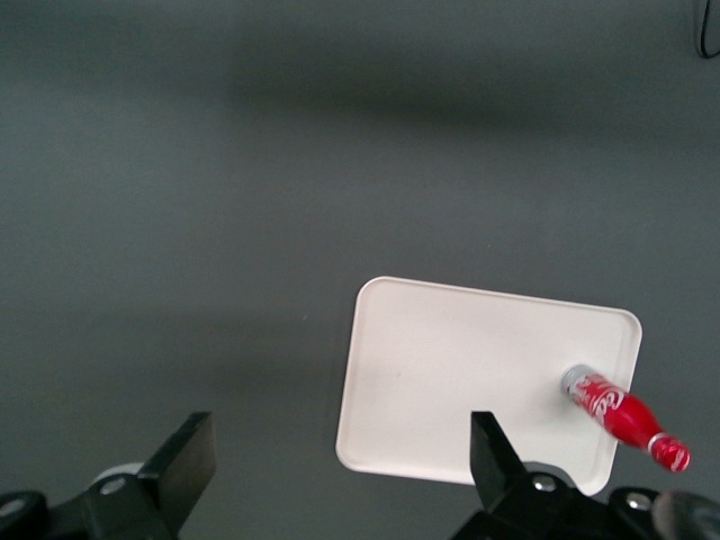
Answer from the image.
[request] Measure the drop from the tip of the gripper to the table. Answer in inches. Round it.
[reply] 16 inches
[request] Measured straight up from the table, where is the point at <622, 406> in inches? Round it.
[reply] 5 inches
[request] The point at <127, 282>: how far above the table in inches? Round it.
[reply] 0 inches
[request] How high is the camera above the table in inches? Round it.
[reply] 22 inches
